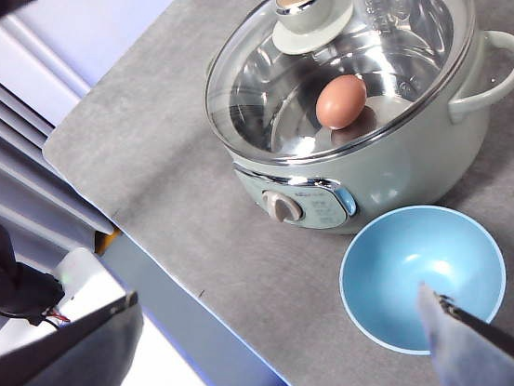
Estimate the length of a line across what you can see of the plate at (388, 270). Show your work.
Actual size ≈ 12.1 cm
Edges: (349, 314), (492, 238)
Apparent size = √((492 − 349)² + (314 − 238)²) = 162 px
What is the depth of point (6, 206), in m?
1.371
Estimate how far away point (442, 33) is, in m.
0.350
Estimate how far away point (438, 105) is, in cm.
29.9
